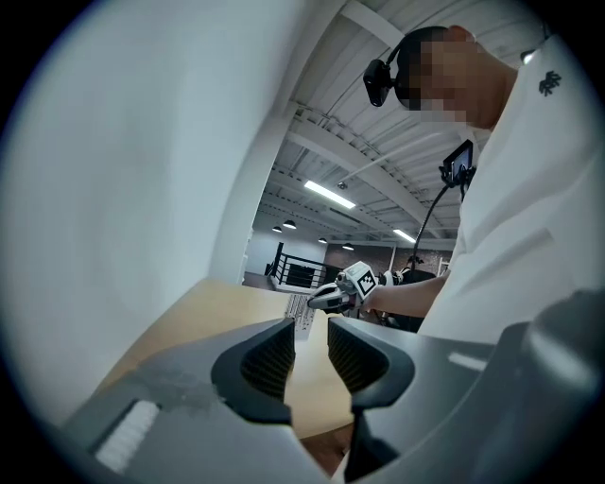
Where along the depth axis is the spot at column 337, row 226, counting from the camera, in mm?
About 4611 millimeters.
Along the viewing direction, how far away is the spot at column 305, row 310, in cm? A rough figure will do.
About 36 centimeters.
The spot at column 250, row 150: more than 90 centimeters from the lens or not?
Yes.
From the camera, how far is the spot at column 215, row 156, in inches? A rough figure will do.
About 21 inches.
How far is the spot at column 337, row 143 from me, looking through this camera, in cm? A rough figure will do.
About 186 centimeters.
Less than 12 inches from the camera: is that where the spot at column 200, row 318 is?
No.
